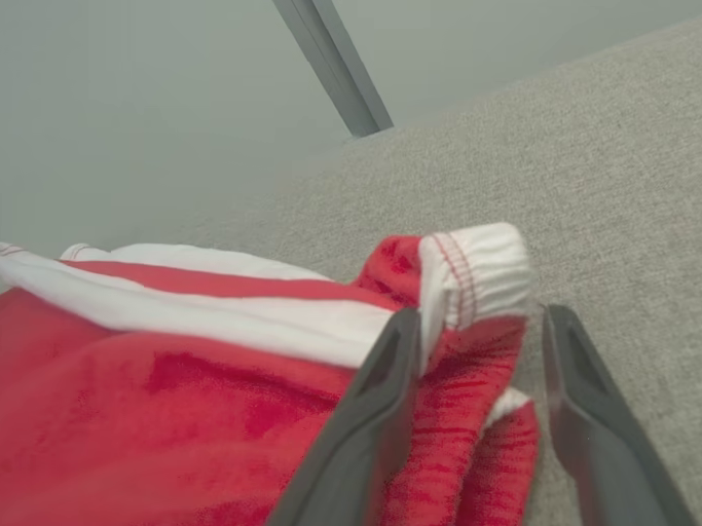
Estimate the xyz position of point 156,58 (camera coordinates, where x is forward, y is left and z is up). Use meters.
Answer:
(0.629, 0.210, 0.228)

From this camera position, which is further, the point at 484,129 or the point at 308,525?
the point at 484,129

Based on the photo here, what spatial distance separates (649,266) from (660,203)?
0.088 ft

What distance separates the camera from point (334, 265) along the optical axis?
7.55 inches

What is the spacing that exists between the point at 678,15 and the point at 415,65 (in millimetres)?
284

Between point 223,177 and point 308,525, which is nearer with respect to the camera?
point 308,525

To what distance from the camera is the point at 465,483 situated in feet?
0.327

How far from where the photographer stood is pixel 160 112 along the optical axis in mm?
674

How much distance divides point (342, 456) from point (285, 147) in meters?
0.632

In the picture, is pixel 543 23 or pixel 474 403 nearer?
pixel 474 403

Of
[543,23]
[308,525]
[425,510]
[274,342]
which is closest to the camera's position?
[308,525]

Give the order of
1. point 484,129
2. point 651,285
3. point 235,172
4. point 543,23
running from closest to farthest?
point 651,285 → point 484,129 → point 543,23 → point 235,172

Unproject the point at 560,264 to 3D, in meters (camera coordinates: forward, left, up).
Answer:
(0.135, -0.059, 0.000)

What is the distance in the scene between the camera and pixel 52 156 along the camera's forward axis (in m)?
0.743

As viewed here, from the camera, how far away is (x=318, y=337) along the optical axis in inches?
5.32

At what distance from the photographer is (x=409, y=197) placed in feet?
0.682

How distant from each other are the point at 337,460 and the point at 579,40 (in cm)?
56.2

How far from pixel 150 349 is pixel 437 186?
0.377 ft

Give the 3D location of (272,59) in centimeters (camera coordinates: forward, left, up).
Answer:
(60.7, 8.4, 22.9)

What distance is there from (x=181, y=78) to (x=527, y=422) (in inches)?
24.85

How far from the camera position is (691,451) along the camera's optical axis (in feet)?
0.272

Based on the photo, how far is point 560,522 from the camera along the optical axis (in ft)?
0.296

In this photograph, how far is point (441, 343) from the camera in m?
0.105
